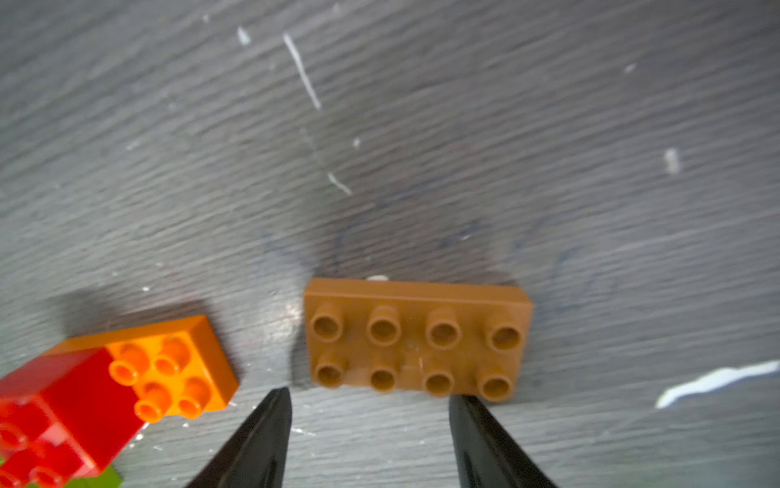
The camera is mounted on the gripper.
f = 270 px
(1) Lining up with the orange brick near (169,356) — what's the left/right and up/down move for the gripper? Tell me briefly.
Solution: You'd go 6.7 centimeters to the left and 2.0 centimeters up.
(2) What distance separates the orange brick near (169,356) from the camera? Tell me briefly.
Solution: Around 8.7 centimeters.
